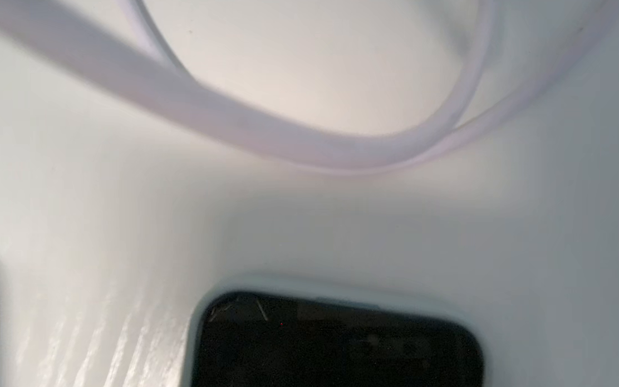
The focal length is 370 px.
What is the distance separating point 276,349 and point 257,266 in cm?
2.1

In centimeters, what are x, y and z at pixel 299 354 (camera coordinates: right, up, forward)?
(-0.2, -3.9, 9.7)

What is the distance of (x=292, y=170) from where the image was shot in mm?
101

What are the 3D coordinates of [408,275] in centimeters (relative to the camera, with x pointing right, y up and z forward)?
(2.7, -2.1, 9.9)

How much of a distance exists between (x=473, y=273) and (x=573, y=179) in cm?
3.5

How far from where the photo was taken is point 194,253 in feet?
0.342

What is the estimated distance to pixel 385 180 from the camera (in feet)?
0.325

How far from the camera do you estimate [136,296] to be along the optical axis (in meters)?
0.106

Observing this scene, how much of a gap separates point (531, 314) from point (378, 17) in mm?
84

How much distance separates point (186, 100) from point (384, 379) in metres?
0.086

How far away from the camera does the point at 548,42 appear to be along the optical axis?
9.5cm

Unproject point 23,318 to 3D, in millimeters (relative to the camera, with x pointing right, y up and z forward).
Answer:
(-78, -32, 109)

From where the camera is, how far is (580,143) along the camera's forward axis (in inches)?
3.71

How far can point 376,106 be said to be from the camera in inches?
3.90

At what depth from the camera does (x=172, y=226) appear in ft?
0.343

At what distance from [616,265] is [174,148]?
4.79 inches

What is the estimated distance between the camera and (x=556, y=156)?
9.5 centimetres

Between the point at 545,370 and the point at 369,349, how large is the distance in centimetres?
4.8
